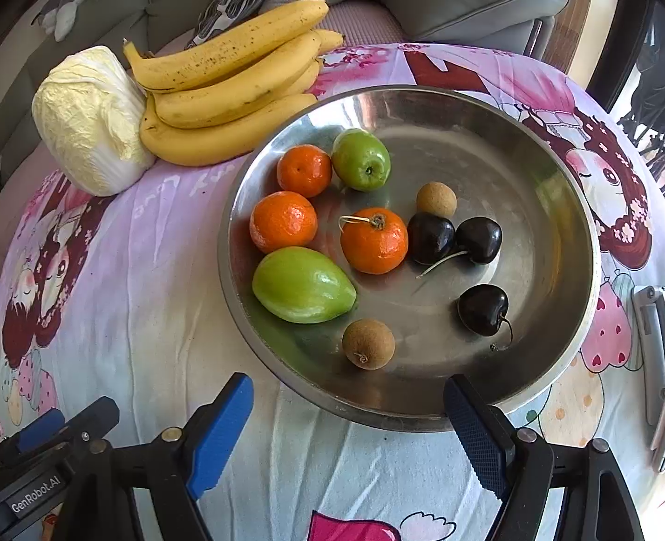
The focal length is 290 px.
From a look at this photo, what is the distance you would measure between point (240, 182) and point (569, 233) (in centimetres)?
21.9

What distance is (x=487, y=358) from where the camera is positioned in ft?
0.450

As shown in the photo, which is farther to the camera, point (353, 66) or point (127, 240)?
point (353, 66)

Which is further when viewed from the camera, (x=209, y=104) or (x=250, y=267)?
(x=209, y=104)

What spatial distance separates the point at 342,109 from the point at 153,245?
188mm

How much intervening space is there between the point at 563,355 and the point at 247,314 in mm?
163

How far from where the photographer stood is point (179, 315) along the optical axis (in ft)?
0.587

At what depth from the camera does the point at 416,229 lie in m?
0.157

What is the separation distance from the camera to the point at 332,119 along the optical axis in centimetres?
20.1

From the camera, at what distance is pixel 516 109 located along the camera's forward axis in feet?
0.705

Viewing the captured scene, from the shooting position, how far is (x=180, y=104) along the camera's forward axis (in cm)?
19.0

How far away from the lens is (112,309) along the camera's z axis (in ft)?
0.628

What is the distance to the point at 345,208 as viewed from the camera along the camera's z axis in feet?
0.626

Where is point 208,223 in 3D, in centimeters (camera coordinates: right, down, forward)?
(-9.6, -3.8, 20.6)

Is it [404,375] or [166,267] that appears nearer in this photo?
[404,375]

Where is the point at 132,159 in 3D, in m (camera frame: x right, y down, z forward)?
(-0.201, -0.117, 0.221)

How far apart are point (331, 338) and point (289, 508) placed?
0.340 ft

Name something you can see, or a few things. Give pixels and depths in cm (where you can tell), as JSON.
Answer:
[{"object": "steel bowl", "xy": [550, 165], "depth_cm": 14.9}, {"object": "metal stand", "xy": [652, 358]}, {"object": "napa cabbage", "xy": [92, 118]}]
